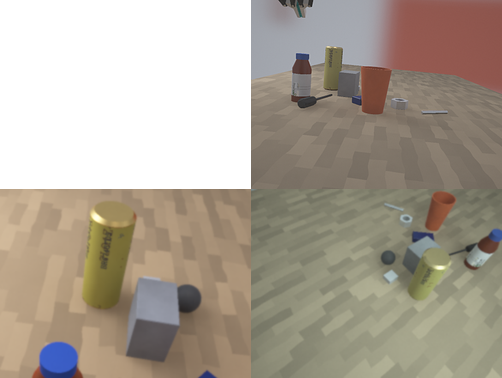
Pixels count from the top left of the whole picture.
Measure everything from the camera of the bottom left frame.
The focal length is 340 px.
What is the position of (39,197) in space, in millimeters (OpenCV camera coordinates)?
(-167, -164, 665)

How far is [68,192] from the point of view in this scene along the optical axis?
0.70 m

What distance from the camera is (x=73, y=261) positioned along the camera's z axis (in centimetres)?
53.4

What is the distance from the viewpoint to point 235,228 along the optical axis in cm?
69.2

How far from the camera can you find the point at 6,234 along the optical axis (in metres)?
0.56

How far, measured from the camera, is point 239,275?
577 mm

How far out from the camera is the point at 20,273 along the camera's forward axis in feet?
1.62

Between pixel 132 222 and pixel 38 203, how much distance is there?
0.32 metres

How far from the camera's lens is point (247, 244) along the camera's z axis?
2.144ft

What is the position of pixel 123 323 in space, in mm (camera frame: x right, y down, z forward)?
(-4, 53, 451)

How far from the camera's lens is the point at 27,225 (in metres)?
0.59
